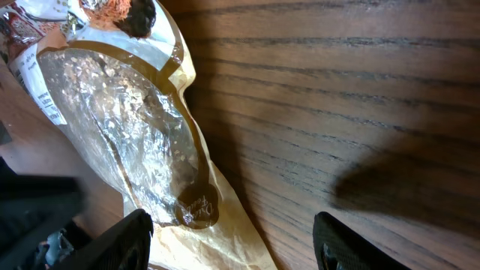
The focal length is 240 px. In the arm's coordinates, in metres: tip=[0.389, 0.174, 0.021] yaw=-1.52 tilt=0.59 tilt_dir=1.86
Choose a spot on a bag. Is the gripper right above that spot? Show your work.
Bag: pixel (103, 73)
Where the gripper would land: (271, 180)
Error right in the picture ≈ -0.062 m
Error up in the picture ≈ 0.049 m
Picture right, in the arm's axes = (cos(yaw), sin(yaw)) = (cos(-1.52), sin(-1.52)) = (0.051, -0.999)
Picture up, in the arm's axes = (-sin(yaw), cos(yaw)) = (0.999, 0.051)
Move = error right × picture right + error up × picture up = -0.062 × (0.051, -0.999) + 0.049 × (0.999, 0.051) = (0.046, 0.064) m
New position = tip + move = (0.389, 0.174) + (0.046, 0.064) = (0.435, 0.238) m
Length of the move = √(0.046² + 0.064²) = 0.079 m
Lined up (within 0.02 m)? 0.079 ≥ 0.02, so no
